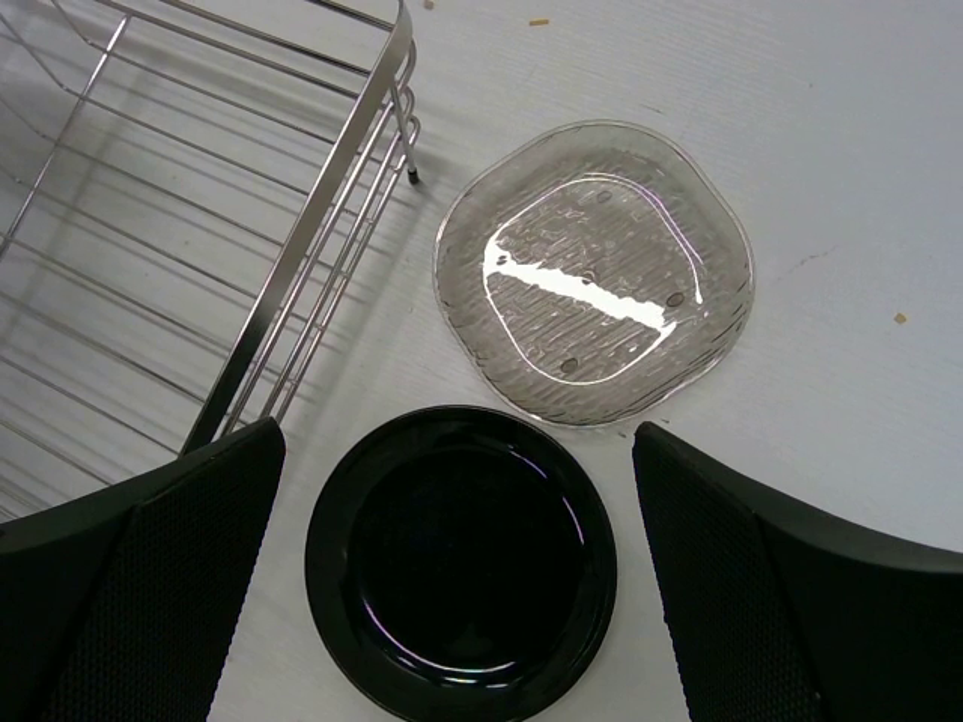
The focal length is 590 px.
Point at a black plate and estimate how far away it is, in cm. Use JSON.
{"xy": [459, 557], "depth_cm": 28.6}
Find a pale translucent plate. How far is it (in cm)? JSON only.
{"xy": [593, 262], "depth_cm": 30.5}
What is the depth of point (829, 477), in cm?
27.7
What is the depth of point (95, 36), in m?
0.37
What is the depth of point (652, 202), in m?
0.30
